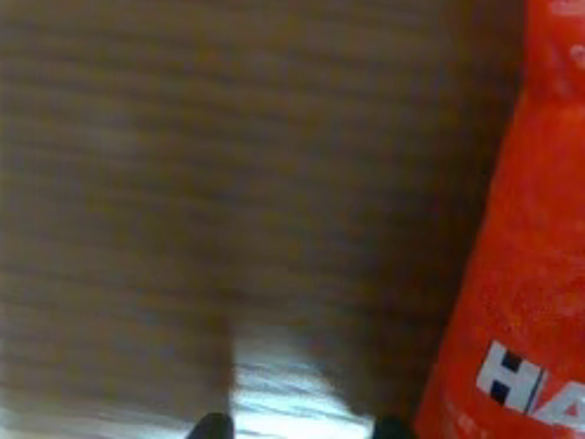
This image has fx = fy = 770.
Q1. What depth does the camera see point (503, 270) at in cm? Round it. Answer in JSON.
A1. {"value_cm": 9}

Q2. How far does point (576, 329) lie from the point of view of this shot in cm? Round it. Answer in JSON.
A2. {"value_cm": 9}

Q3. For this image, determine the depth of point (251, 260). (Unit: cm) Round it. Answer in JSON.
A3. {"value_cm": 10}

Q4. Please tell me the depth of point (319, 88) as seen from the camera. (Unit: cm) Round it. Answer in JSON.
A4. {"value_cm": 10}

Q5. How far back from the lens is point (503, 93) in cm? Round it. Answer in JSON.
A5. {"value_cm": 10}

